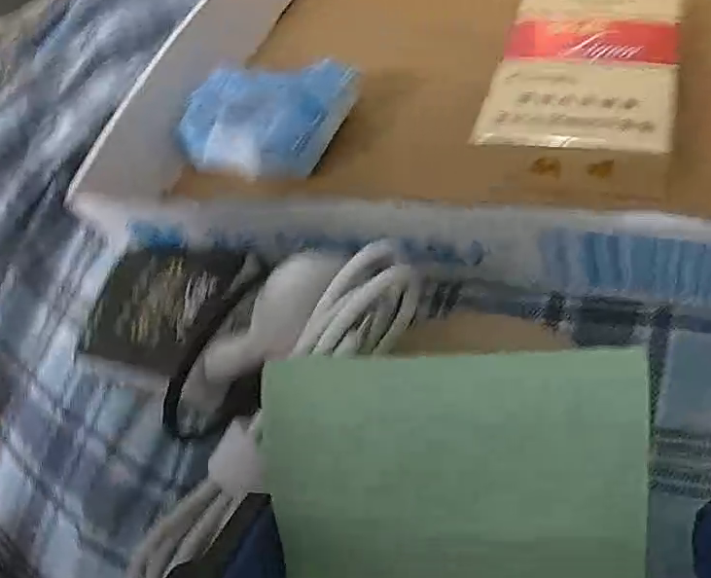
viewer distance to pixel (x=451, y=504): 10.0 cm
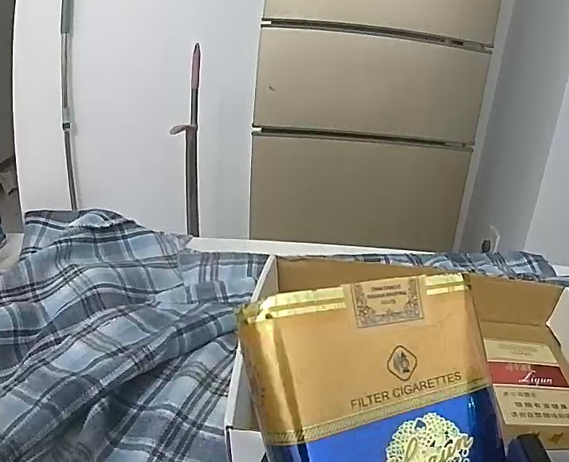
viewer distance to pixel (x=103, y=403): 25.4 cm
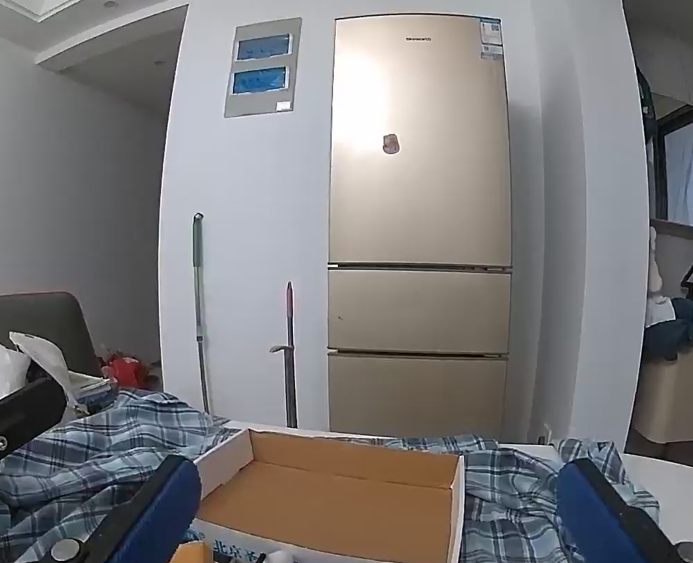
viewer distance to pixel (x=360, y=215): 121.0 cm
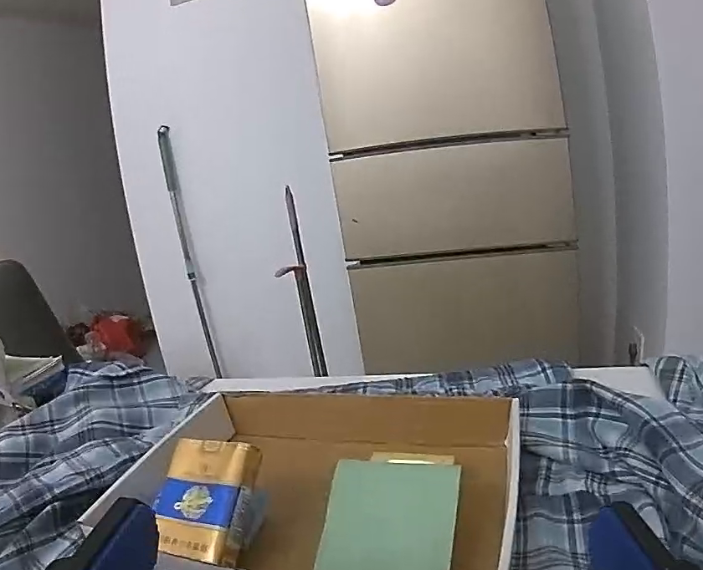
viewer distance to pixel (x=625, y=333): 148.5 cm
